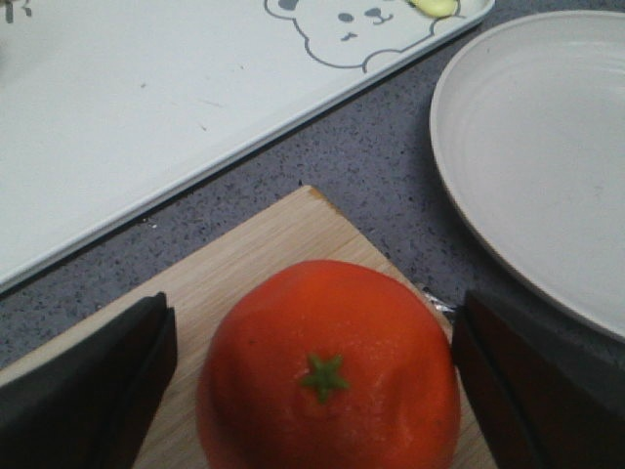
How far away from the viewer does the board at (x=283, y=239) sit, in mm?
about 192 mm
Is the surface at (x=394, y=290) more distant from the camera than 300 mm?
no
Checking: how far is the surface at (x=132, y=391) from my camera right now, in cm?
about 9.0 cm
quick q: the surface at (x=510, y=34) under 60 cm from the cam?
yes
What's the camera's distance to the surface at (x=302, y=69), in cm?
about 27.1 cm
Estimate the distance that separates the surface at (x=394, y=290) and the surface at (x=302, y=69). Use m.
about 0.180 m
